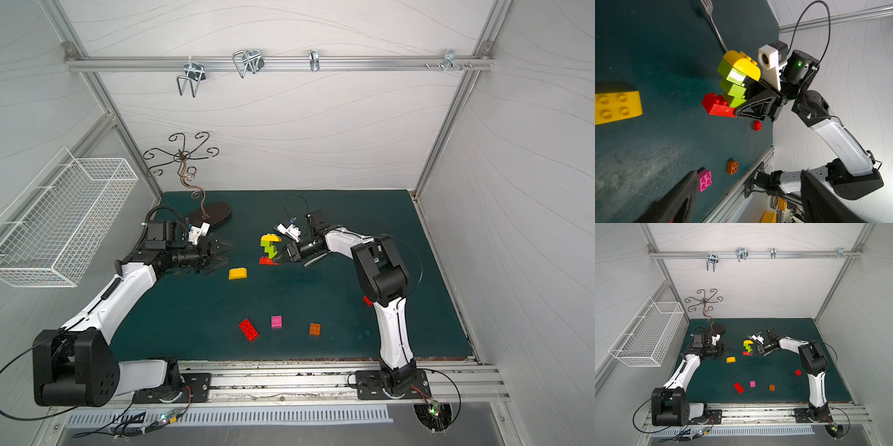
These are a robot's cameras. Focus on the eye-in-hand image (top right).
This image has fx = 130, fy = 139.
**how far sideways is the fork at x=712, y=21 from the tool tip**
8.7 cm left, approximately.

**how far sideways is the red base brick at x=717, y=107 from the tool tip**
5.6 cm left, approximately.

**Moving forward 30 cm along where it's aimed, does the hand stay short of the red base brick at x=717, y=107?**
nope

